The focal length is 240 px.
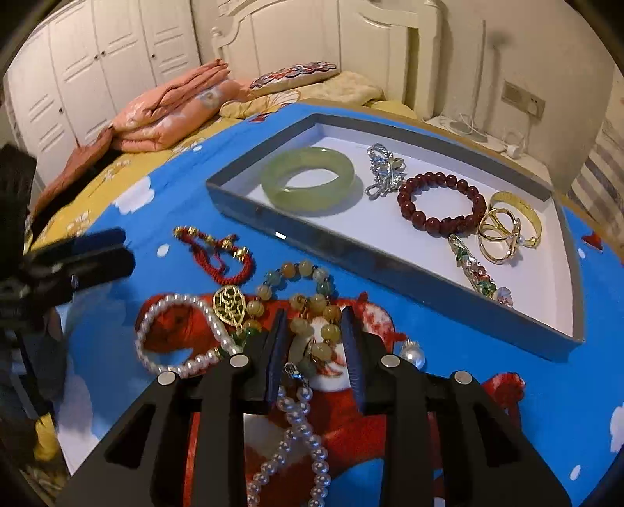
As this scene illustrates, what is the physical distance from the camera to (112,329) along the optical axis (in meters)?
0.13

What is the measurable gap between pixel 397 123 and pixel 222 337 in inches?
12.61

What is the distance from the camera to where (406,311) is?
0.13 metres

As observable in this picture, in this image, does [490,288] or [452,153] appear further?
[452,153]

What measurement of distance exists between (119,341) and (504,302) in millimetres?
256

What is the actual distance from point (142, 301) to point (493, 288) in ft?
0.79

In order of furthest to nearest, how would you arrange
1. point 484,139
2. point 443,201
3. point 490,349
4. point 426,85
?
point 426,85
point 484,139
point 443,201
point 490,349

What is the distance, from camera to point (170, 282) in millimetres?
155

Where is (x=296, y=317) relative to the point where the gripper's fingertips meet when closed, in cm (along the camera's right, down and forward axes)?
(-1.1, -0.4, 0.0)

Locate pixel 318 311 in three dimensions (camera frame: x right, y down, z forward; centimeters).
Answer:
(0.3, 3.0, 13.1)

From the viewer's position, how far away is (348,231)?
16.7cm

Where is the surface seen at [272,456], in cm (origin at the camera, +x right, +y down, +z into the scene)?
(-1.9, 9.3, 8.3)

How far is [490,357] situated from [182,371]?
0.583 ft

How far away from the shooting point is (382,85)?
0.80 m

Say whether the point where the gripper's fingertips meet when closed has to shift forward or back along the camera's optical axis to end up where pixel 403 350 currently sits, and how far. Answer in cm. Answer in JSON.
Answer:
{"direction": "back", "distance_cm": 2.1}

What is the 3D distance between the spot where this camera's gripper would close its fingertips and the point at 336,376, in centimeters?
3.2

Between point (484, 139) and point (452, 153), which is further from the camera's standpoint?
point (484, 139)

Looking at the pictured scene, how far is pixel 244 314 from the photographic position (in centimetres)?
13.1

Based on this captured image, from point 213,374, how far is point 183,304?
9.2 cm

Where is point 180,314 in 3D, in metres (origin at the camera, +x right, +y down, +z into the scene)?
(-0.087, 0.037, 0.137)

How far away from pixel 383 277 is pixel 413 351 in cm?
4.4

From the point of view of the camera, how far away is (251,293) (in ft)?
0.47

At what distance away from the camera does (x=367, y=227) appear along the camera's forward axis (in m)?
0.17

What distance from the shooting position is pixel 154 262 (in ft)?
0.55

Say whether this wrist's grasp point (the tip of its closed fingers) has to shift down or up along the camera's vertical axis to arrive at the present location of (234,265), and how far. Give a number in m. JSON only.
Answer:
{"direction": "up", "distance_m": 0.032}

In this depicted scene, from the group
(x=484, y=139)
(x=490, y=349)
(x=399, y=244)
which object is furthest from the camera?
(x=484, y=139)

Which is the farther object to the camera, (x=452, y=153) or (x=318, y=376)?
(x=452, y=153)
